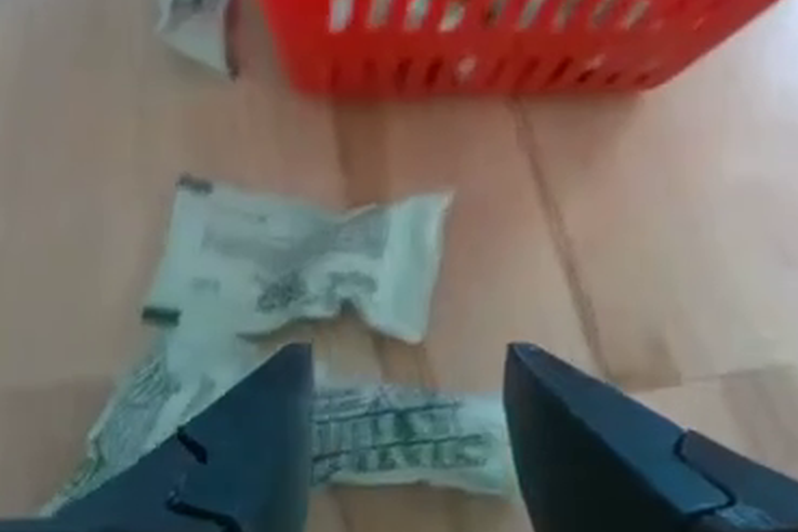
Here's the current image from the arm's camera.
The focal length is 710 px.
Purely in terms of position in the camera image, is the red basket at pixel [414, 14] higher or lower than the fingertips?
Higher.

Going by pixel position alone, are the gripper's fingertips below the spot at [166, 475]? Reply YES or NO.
NO.

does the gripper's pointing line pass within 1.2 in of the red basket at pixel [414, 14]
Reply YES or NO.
NO.

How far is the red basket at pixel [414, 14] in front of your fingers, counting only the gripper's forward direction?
Approx. 3.9 cm.

